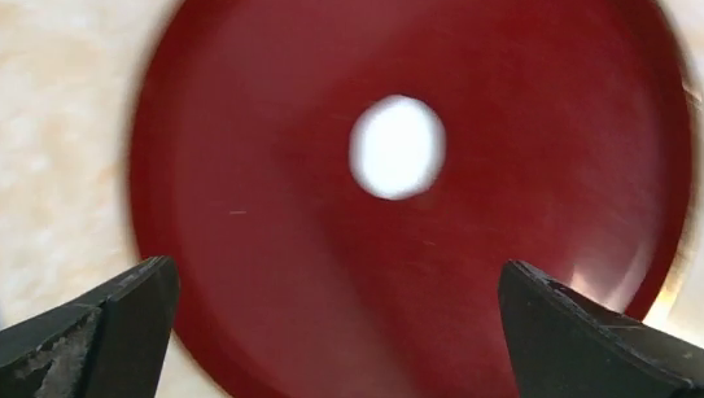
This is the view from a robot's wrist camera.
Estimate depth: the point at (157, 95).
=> That's 337mm.
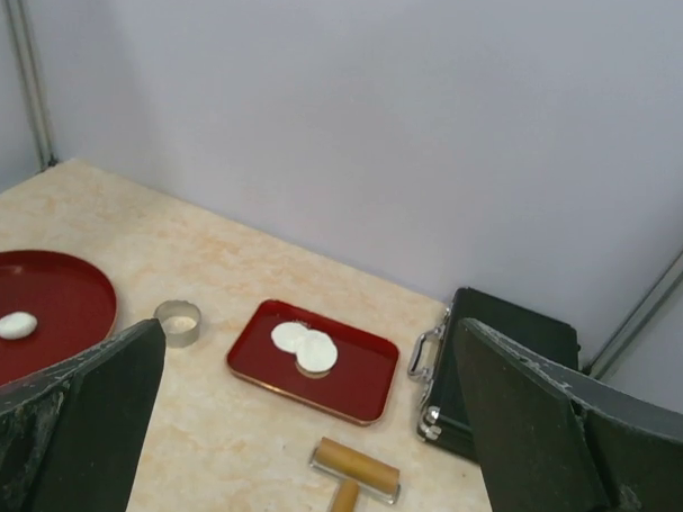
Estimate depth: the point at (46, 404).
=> That's 81mm.
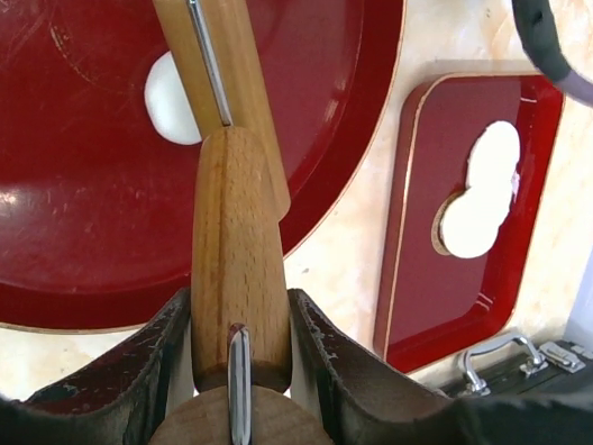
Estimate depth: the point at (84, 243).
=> That's 240mm.
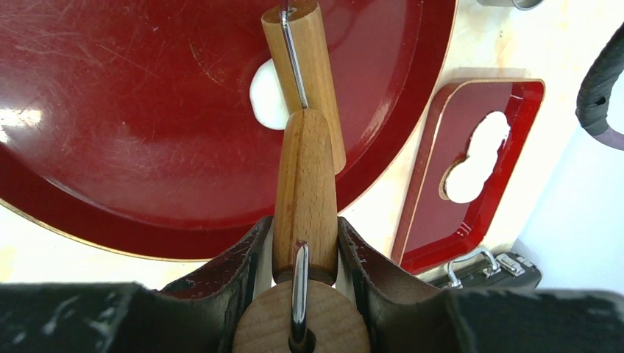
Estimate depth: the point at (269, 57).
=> That's 204mm.
